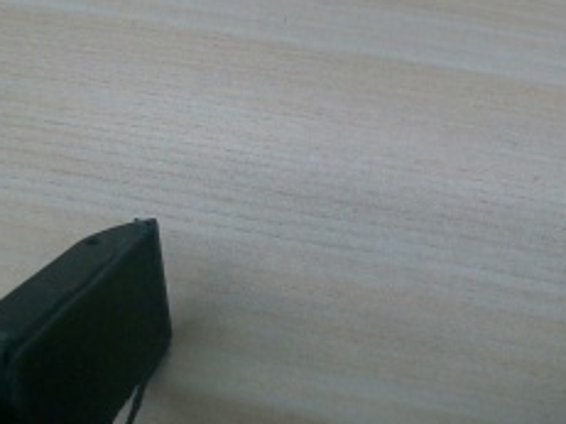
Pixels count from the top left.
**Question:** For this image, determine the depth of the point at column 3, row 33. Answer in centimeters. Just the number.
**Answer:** 14.4

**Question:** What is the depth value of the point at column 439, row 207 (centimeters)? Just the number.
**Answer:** 10.7

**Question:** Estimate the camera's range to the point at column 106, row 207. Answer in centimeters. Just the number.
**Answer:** 11.7

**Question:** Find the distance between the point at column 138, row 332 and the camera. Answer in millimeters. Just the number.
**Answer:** 80

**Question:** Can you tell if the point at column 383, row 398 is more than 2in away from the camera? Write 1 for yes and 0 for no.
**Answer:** 1

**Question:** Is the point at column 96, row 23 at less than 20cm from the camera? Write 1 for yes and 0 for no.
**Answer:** 1

